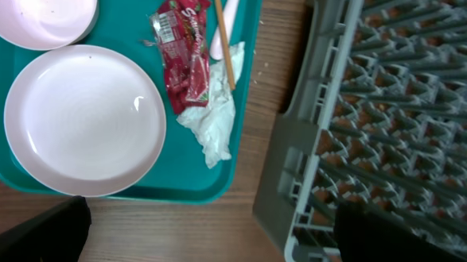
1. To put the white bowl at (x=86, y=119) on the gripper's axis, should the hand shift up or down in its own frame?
down
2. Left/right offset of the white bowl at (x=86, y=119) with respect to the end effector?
left: 16.1cm
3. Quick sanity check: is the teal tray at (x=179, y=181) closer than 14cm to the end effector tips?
no
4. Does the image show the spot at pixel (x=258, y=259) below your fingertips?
yes
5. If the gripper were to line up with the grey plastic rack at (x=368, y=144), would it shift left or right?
right
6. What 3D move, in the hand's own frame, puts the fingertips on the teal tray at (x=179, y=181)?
left: 4.7cm, down: 16.2cm and forward: 21.3cm
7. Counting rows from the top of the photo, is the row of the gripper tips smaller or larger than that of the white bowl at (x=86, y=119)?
larger
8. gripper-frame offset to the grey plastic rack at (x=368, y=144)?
right: 22.5cm, down: 12.3cm and forward: 24.8cm
